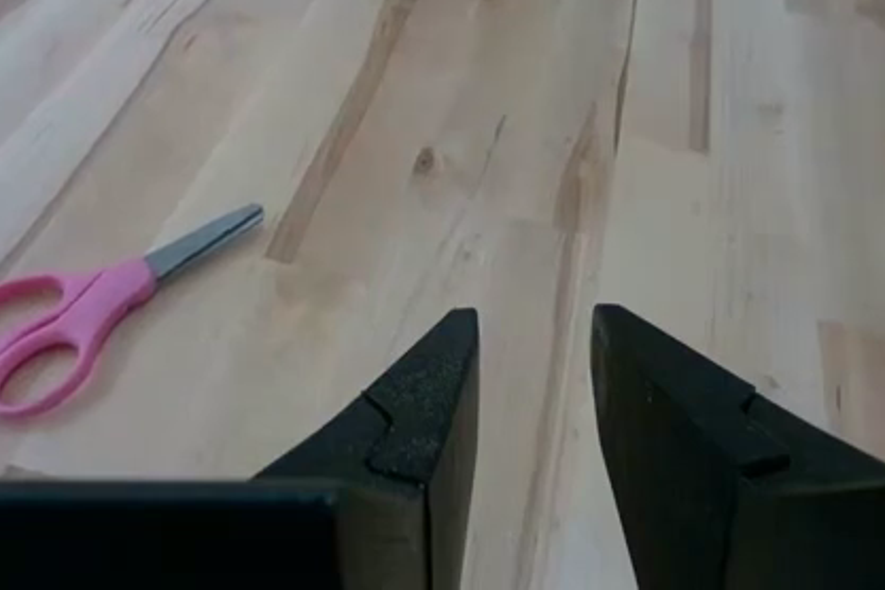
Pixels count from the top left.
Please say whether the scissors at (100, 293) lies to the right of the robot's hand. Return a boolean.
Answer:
false
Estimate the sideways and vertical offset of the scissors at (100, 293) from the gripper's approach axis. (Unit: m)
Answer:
left by 0.146 metres and down by 0.057 metres
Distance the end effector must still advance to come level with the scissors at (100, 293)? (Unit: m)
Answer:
0.128 metres
